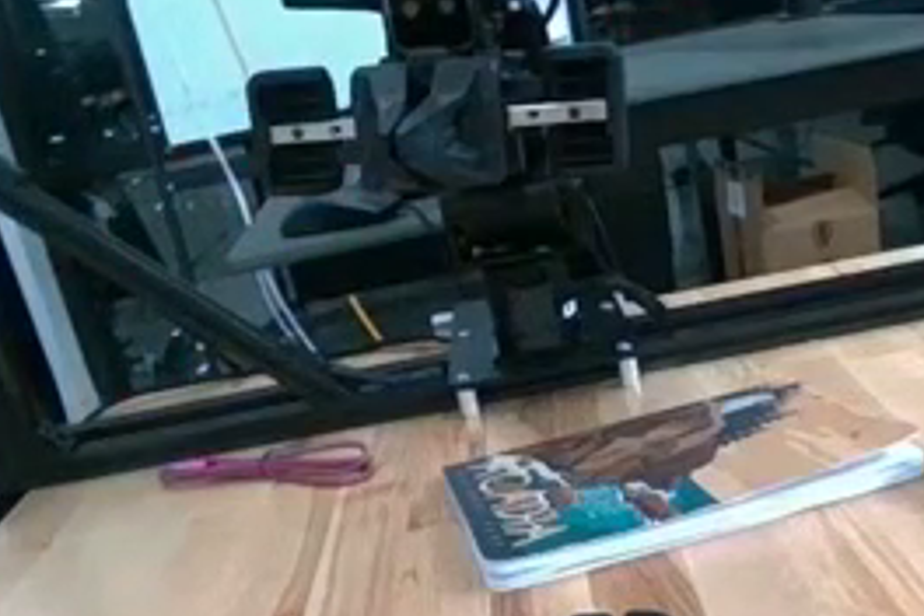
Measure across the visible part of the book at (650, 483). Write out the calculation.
Physical span: about 22.4 cm
Edges: (466, 531), (889, 422)
Span in the image = sqrt((889 - 466)^2 + (531 - 422)^2) = 437 px
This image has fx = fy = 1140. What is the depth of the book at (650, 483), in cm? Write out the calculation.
Distance from the camera = focal length * physical span / span in the image = 1140 * 22.4 / 437 = 58.4 cm
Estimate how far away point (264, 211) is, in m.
1.173
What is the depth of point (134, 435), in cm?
77.6
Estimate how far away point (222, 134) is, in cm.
303.5
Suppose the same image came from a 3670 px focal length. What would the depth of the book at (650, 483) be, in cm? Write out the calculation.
Distance from the camera = focal length * physical span / span in the image = 3670 * 22.4 / 437 = 188.1 cm
